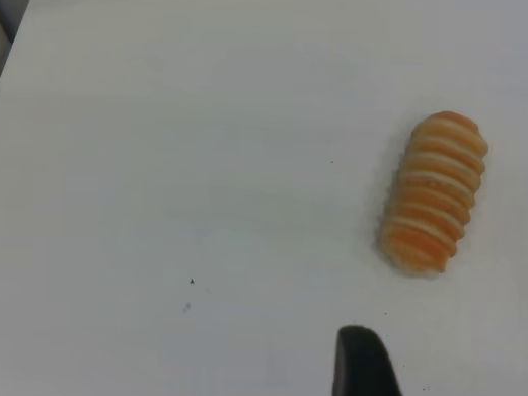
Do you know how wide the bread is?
6.3 cm

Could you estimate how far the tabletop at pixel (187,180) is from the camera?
53.8 cm

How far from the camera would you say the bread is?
47.9 cm

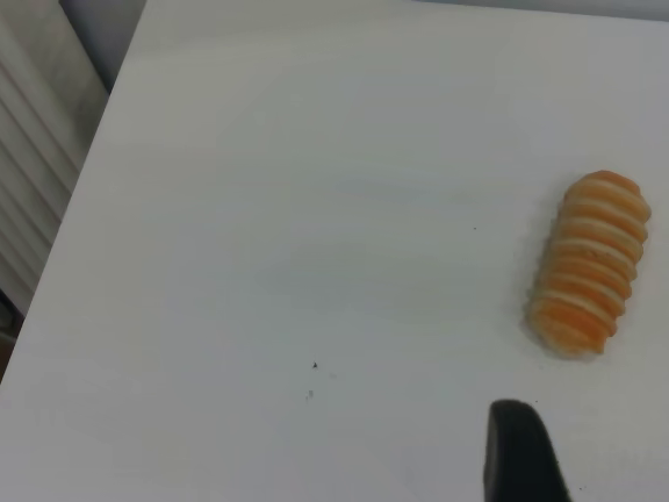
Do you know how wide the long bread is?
6.4 cm

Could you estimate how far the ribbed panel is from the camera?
72.6 cm

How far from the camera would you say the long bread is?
48.3 cm

